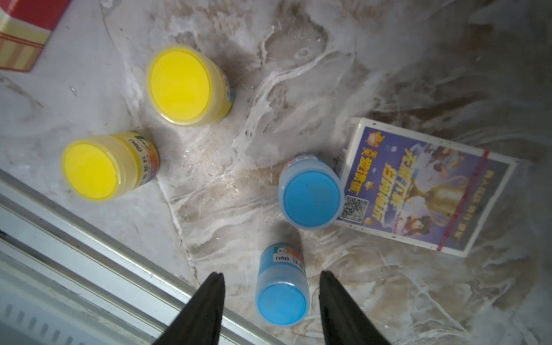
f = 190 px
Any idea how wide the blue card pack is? Side to side, the width of the blue card pack is about 60 mm.
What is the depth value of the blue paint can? Relative to the camera, the blue paint can sits at a depth of 116 mm.
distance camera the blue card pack The estimated depth of the blue card pack from the camera is 110 mm.
